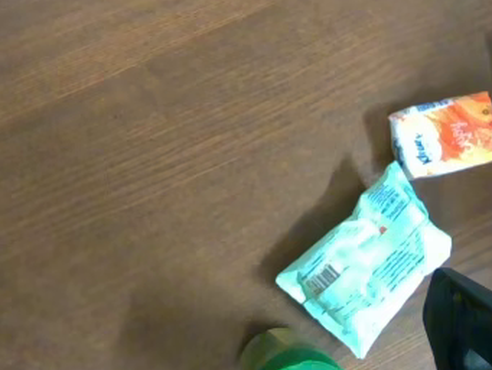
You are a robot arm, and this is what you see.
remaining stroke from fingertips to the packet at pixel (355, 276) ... 19cm
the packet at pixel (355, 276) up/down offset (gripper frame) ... 17cm down
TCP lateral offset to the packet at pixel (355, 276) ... 12cm right
